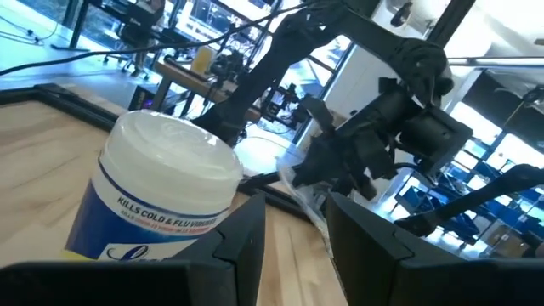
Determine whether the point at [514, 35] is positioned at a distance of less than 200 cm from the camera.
No.
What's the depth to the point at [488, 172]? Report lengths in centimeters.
The depth is 404.7 cm.
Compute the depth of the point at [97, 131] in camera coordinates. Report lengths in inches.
Maybe 23.5 in.
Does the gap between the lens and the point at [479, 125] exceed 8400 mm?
No.
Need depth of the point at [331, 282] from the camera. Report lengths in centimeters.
Approximately 53.5 cm.
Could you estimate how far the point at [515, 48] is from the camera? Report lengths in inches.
The camera is 136.3 in from the point at [515, 48].
